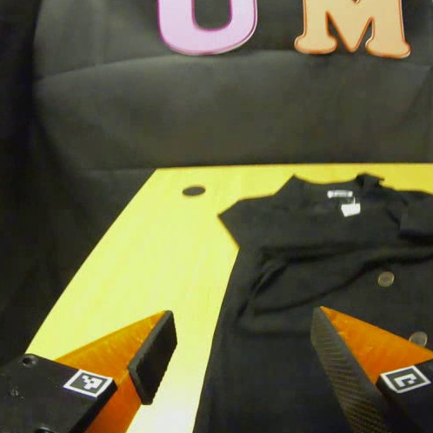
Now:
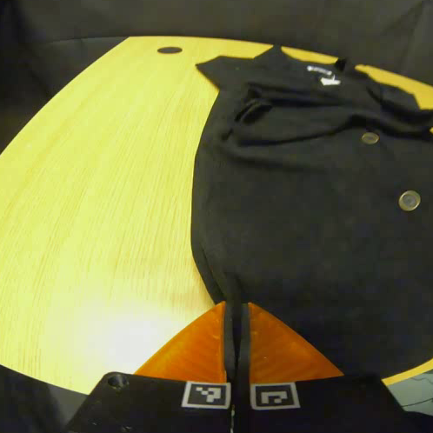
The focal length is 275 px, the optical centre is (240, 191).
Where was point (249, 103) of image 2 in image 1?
[265, 268]
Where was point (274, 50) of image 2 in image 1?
[294, 180]
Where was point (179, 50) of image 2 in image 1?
[203, 191]
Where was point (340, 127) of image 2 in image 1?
[353, 277]
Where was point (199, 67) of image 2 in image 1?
[221, 217]
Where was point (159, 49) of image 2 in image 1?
[184, 191]
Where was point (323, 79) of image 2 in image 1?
[343, 206]
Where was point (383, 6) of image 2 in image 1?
[394, 89]
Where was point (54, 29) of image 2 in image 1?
[84, 158]
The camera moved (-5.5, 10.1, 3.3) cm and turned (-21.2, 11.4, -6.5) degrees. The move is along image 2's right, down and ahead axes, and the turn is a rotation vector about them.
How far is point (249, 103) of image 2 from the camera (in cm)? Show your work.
Match in image 1: (265, 268)
Lens distortion: too large to triangulate
Depth ≈ 31.5 cm
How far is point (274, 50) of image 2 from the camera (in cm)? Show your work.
Match in image 1: (294, 180)
Lens distortion: too large to triangulate
Depth ≈ 48.8 cm
